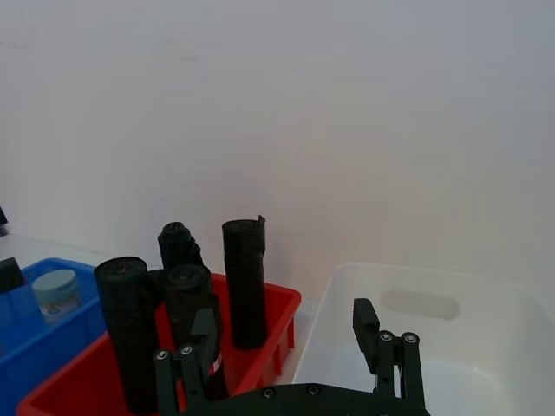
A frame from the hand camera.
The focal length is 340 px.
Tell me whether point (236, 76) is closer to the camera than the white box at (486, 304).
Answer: No.
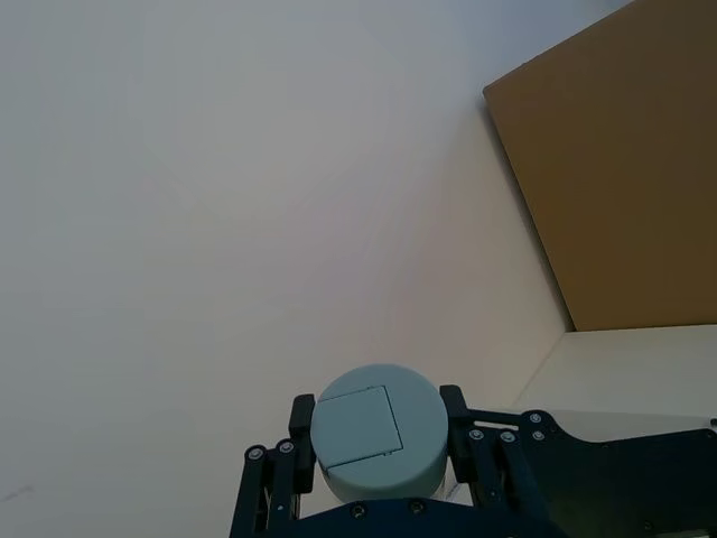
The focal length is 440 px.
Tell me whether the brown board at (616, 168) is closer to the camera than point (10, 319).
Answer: No.
